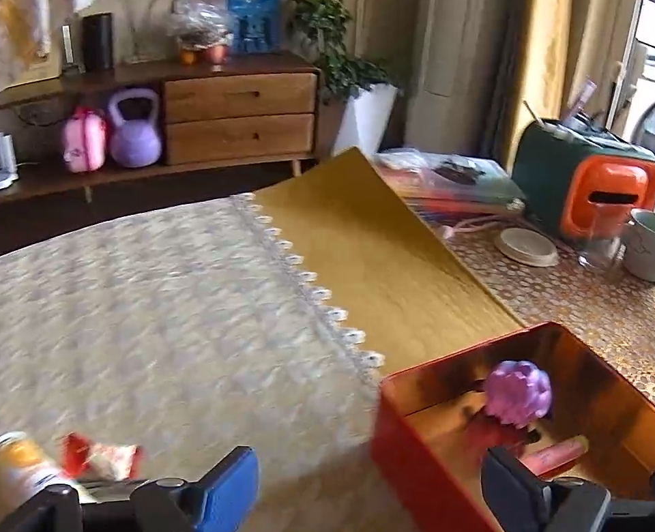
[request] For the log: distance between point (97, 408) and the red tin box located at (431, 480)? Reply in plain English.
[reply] Measured point to point, point (97, 408) and the red tin box located at (431, 480) are 26.3 cm apart.
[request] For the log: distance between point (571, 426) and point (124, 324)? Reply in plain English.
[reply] Measured point to point, point (571, 426) and point (124, 324) are 41.0 cm apart.
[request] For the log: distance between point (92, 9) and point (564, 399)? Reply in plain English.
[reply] Measured point to point, point (92, 9) and point (564, 399) are 188.1 cm apart.
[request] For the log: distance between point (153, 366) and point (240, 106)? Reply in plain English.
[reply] Measured point to point, point (153, 366) and point (240, 106) are 136.7 cm apart.
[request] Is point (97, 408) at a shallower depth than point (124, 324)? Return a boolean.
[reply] True
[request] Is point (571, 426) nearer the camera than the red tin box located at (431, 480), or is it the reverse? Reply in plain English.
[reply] Of point (571, 426) and the red tin box located at (431, 480), the camera is closer to the red tin box located at (431, 480).
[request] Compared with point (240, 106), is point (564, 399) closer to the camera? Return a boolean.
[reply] True
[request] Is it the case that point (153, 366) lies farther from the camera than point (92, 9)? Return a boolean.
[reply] False
